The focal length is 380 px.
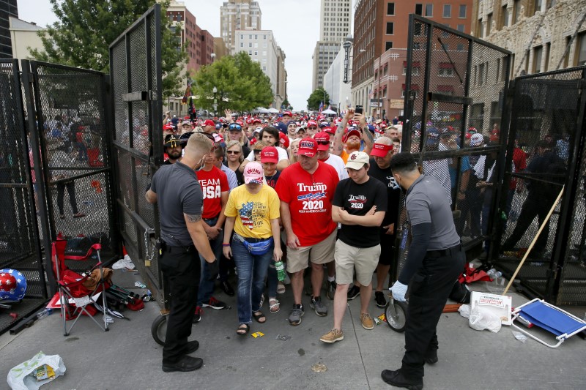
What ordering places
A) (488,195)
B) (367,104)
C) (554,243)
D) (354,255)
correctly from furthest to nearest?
(367,104)
(488,195)
(554,243)
(354,255)

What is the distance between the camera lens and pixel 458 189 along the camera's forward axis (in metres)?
5.32

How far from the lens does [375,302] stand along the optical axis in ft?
16.8

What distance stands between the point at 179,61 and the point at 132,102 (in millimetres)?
15655

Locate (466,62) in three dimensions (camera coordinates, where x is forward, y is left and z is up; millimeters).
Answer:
(5090, -2298, 1759)

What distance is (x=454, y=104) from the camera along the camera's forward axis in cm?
504

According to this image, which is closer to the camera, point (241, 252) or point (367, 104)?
point (241, 252)

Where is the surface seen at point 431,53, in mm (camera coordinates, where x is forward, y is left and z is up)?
(4492, -1625, 1664)

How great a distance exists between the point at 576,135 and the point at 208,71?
4449 centimetres

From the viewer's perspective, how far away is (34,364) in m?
3.41

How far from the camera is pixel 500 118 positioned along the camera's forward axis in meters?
6.03

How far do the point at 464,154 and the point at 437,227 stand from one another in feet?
7.80

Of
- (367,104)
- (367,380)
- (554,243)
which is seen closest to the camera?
(367,380)

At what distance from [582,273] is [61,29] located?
19.8 m

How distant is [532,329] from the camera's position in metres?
4.45

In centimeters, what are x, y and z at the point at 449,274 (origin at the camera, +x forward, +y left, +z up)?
(332, -135, -69)

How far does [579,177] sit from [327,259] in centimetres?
328

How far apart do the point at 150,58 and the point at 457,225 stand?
176 inches

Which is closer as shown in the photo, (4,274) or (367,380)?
(367,380)

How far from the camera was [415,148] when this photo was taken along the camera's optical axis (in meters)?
4.49

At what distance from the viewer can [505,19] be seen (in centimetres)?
2683

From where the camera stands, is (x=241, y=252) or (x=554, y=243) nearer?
(x=241, y=252)

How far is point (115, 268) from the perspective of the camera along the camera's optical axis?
605cm
